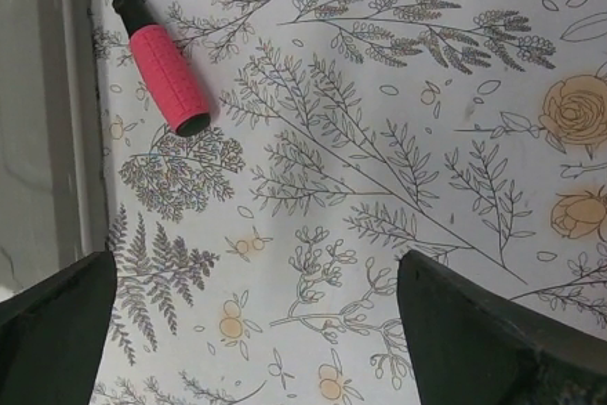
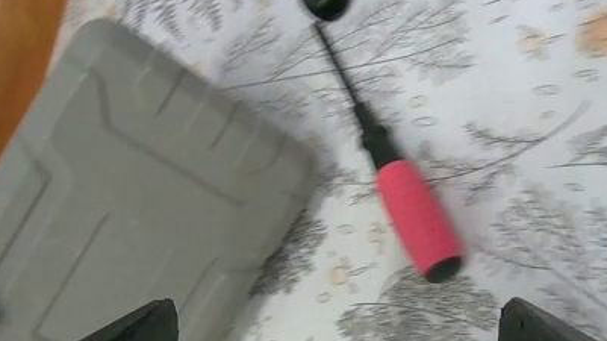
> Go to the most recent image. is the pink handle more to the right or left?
right
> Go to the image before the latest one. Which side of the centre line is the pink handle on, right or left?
left
